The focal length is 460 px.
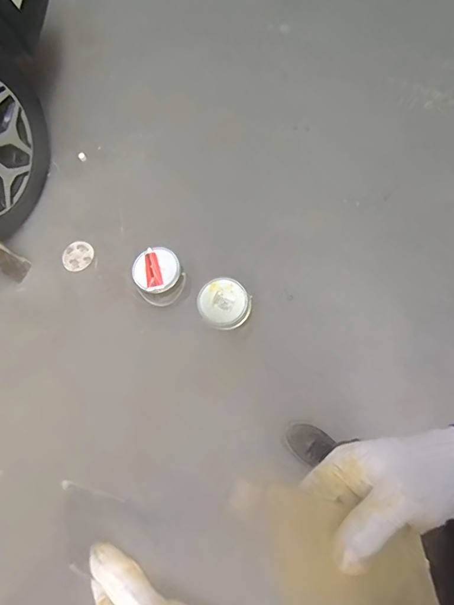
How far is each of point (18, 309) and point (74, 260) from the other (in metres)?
0.278

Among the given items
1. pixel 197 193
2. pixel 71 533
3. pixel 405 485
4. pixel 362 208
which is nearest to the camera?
pixel 405 485

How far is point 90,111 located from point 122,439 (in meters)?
1.323

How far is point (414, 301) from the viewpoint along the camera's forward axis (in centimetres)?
163.0

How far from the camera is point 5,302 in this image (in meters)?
1.701

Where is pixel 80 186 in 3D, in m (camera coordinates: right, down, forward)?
(-0.590, -0.469, 1.852)

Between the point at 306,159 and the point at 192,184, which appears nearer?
the point at 306,159

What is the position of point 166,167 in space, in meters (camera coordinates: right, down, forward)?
(-0.274, -0.610, 2.072)

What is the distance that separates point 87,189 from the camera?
183.4 centimetres

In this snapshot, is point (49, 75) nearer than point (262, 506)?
No

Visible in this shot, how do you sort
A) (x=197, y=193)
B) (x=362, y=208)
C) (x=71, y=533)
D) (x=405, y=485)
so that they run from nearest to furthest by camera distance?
(x=405, y=485)
(x=71, y=533)
(x=362, y=208)
(x=197, y=193)

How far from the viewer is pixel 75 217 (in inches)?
70.77

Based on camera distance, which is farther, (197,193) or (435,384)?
(197,193)

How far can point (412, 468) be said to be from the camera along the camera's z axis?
0.321 metres

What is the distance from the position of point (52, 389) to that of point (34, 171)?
854 mm

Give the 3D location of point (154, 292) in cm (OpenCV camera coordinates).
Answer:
(-23.4, -3.3, 148.5)

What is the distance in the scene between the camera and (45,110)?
1814 millimetres

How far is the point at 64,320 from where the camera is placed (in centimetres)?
170.8

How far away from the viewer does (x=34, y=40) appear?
1.705m

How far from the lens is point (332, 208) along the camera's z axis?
1760mm

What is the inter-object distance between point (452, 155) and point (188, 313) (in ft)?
3.654

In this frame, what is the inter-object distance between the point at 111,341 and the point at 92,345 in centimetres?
7.7

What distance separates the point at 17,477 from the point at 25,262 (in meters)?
0.759
